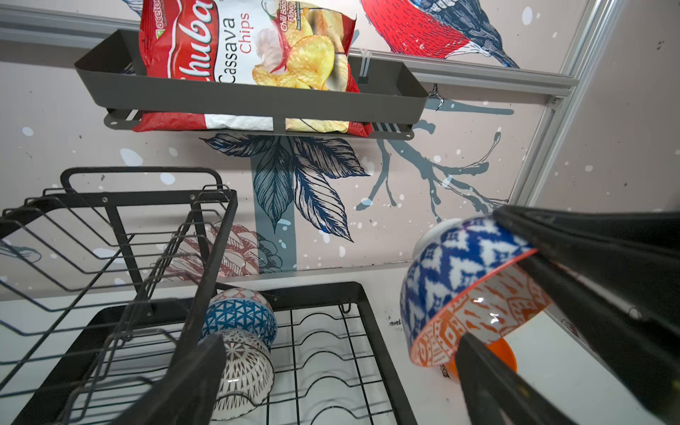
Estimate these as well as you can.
**lateral delta fingertips to the white lattice bowl located at column 246, row 383**
left: 0.127 meters

**what is distance of the white lattice bowl located at column 246, row 383 to the camera**
about 0.331 meters

**Am I supposed to move up or down in my camera frame to point at the white lattice bowl located at column 246, row 383?**
down

